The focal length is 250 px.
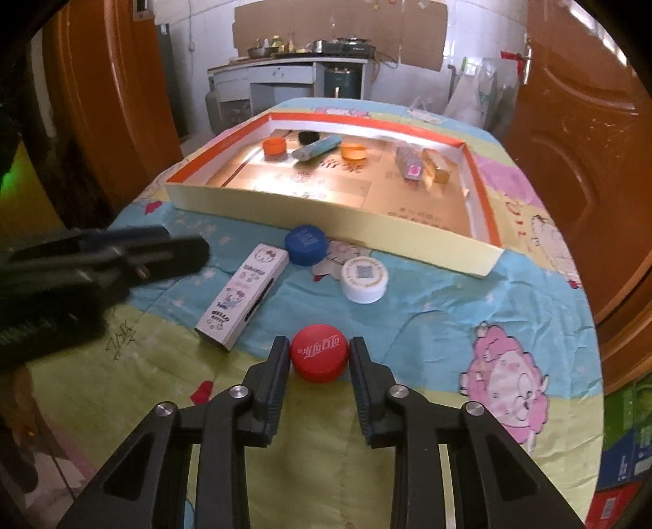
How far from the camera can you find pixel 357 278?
15.2 cm

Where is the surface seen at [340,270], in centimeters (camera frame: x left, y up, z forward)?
(-1.2, 0.5, 15.8)

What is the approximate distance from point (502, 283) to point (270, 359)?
0.580 ft

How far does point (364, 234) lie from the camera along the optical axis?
0.576ft

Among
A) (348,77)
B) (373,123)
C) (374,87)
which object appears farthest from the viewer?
(374,87)

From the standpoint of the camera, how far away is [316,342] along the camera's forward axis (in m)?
0.122

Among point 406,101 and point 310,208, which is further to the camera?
point 406,101

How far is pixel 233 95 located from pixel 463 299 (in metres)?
2.092

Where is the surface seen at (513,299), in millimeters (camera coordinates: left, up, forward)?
(-148, -16, 153)

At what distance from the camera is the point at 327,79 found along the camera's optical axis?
133.3cm

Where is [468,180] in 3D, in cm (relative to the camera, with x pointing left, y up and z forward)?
(-16.9, 11.4, 23.9)

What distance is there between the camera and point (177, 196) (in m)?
0.208

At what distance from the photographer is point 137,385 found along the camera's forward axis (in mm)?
117

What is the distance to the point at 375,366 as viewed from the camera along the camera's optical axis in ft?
0.317

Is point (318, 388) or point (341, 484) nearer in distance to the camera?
point (341, 484)

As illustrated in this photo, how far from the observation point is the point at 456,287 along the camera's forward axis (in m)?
0.160

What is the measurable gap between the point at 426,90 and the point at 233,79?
57.69 inches

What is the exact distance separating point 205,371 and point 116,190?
272 millimetres

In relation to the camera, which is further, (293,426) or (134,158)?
(134,158)

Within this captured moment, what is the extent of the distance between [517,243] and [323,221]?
193 mm

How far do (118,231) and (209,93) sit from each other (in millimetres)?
2407

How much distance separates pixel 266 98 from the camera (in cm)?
160.4

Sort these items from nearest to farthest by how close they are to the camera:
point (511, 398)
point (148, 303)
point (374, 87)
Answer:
1. point (511, 398)
2. point (148, 303)
3. point (374, 87)
